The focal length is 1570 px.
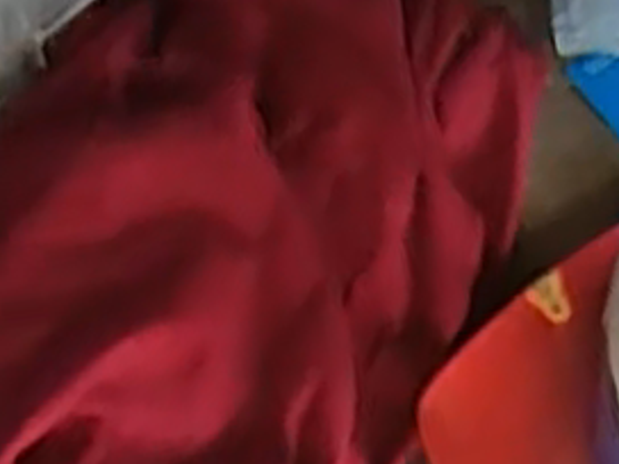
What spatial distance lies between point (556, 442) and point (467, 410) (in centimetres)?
4.6

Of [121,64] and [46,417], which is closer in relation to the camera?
[46,417]

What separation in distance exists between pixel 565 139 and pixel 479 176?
0.192 feet

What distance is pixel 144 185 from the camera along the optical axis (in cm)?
70.9

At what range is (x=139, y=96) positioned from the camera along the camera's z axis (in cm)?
74.7

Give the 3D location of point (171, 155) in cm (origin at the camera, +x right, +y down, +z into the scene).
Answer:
(-6.1, -3.4, 70.9)

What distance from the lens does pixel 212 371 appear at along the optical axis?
0.686 metres

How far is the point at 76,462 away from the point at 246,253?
0.116 m

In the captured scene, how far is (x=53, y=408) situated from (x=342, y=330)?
4.94 inches

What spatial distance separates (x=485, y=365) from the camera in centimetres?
69.8

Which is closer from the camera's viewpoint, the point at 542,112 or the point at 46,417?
the point at 46,417

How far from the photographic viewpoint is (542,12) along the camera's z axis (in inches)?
30.99

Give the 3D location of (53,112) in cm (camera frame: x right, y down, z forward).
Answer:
(-12.4, -5.8, 78.0)

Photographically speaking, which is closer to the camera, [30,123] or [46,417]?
[46,417]

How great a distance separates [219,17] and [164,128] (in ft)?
0.244

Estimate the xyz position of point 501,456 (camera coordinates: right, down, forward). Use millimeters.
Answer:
(86, 100, 695)

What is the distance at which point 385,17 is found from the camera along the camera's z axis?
2.416ft

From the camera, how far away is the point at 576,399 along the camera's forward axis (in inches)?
27.89

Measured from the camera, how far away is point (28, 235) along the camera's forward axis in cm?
72.0

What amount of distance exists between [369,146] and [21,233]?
0.533 feet

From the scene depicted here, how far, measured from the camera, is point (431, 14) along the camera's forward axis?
74.9cm
